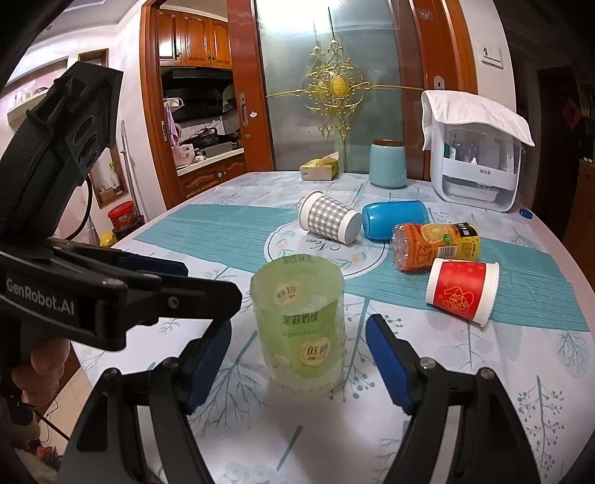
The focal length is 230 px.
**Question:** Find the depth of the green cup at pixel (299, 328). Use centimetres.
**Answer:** 11.4 cm

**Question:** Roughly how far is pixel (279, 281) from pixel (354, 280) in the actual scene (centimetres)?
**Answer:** 17.5 cm

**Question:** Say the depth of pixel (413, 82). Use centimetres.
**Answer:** 51.8 cm

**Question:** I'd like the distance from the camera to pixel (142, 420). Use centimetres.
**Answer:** 13.4 cm

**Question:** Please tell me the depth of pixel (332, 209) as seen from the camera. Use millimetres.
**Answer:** 338 mm

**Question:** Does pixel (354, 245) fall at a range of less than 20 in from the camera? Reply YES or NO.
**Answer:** YES

